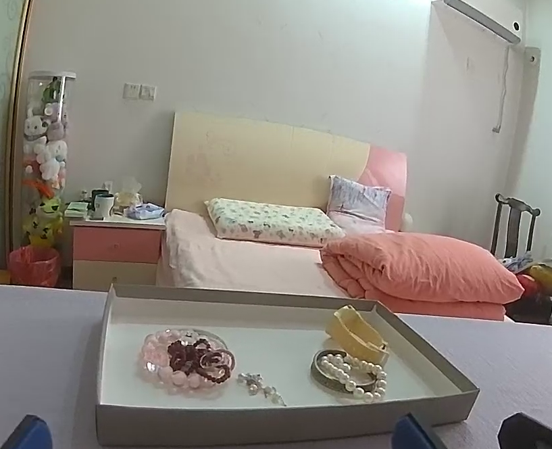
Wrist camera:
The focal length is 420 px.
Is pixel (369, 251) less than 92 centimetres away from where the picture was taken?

No.

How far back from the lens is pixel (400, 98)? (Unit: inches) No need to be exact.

About 102 inches.

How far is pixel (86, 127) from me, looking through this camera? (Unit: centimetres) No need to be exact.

About 204 centimetres.

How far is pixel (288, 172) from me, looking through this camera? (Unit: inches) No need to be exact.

About 94 inches.

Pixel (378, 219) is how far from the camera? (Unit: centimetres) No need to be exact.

About 247 centimetres.

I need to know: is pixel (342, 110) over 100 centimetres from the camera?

Yes.

